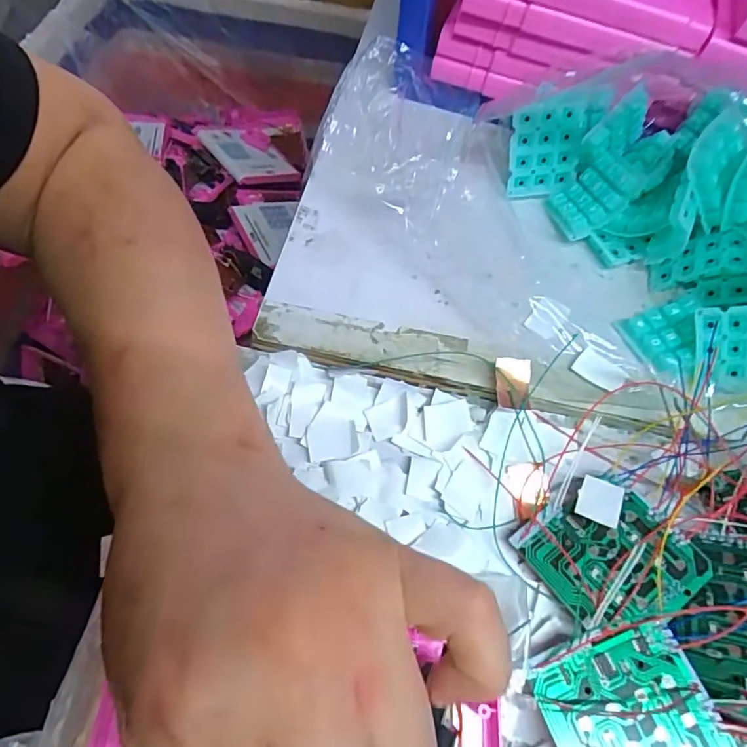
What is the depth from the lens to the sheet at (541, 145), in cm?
35.8
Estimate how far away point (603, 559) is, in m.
0.254
